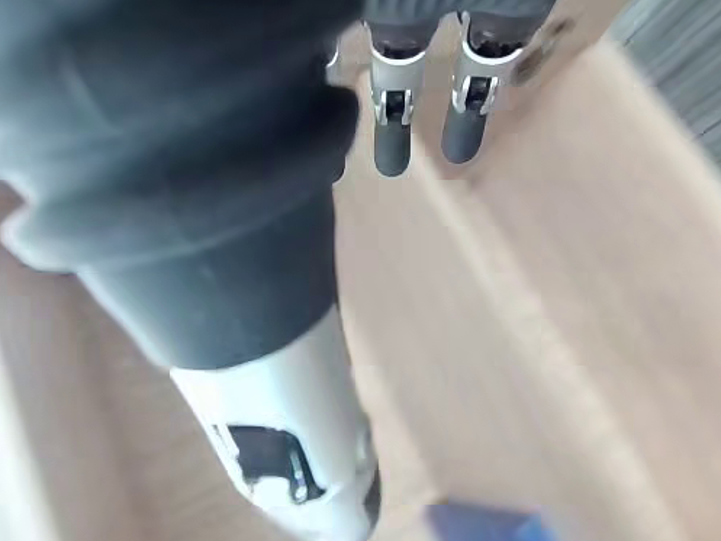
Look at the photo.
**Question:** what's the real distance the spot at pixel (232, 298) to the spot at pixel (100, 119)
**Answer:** About 2.9 cm apart.

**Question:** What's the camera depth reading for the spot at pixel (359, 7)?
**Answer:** It's roughly 6.2 cm from the lens.

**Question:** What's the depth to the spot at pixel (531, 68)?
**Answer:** The camera is 63.9 cm from the spot at pixel (531, 68).

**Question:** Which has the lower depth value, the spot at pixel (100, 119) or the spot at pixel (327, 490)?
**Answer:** The spot at pixel (100, 119) sits closer.

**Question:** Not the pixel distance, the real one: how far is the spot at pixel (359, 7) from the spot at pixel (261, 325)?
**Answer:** That's roughly 5.0 cm.

